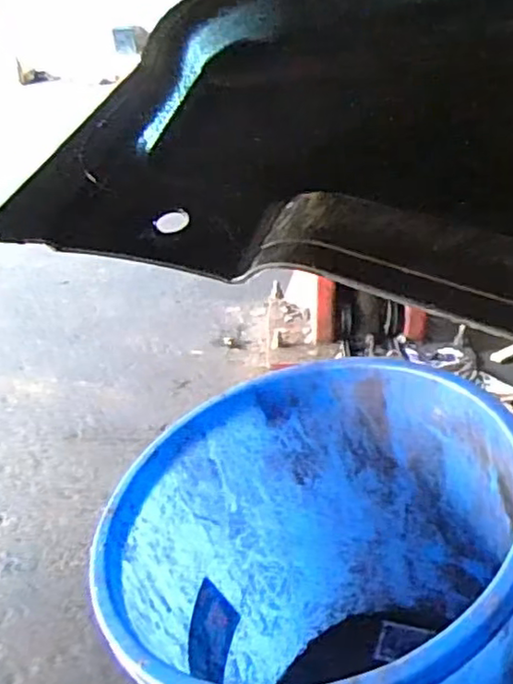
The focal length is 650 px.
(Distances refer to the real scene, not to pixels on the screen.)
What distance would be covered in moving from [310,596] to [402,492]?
22.8 centimetres

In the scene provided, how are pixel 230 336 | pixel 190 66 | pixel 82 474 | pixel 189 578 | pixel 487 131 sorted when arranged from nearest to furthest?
pixel 190 66, pixel 487 131, pixel 189 578, pixel 82 474, pixel 230 336

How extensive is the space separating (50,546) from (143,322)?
2.609 ft

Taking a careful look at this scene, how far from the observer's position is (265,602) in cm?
87.4

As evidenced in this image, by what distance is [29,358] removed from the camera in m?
1.73

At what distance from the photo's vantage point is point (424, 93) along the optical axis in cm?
32.5

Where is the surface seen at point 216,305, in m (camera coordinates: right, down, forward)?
(-0.120, -0.113, 2.020)

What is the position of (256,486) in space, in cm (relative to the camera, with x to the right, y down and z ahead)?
(0.2, 18.1, 81.3)

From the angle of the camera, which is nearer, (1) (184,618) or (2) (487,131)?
(2) (487,131)

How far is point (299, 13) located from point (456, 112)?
92mm

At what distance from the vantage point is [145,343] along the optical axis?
5.713 ft

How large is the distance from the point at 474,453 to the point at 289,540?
304 millimetres

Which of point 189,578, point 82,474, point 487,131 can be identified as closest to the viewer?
point 487,131

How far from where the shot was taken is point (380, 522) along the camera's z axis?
0.85 m

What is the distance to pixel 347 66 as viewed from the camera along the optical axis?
31.7 cm

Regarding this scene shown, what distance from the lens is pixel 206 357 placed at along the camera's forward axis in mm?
1713

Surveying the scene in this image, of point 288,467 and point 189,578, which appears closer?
point 189,578

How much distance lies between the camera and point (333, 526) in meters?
0.88

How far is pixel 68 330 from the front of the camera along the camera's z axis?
1908mm

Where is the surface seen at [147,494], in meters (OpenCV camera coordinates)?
(-0.113, 0.159, 0.689)

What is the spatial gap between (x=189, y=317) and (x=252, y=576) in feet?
3.78

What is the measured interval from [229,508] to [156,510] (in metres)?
0.13
